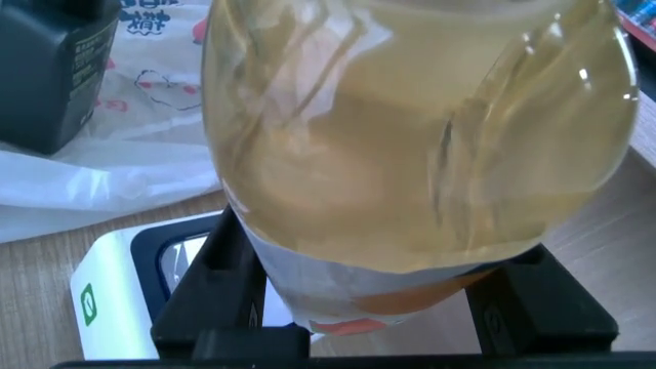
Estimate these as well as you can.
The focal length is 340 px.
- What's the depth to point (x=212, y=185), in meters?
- 0.227 meters
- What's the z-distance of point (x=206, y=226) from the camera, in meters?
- 0.172 meters
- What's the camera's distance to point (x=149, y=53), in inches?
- 12.0 inches
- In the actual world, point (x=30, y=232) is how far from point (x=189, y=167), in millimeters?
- 88 millimeters
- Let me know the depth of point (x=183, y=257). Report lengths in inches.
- 6.2 inches
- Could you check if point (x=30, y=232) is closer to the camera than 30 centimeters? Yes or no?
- yes
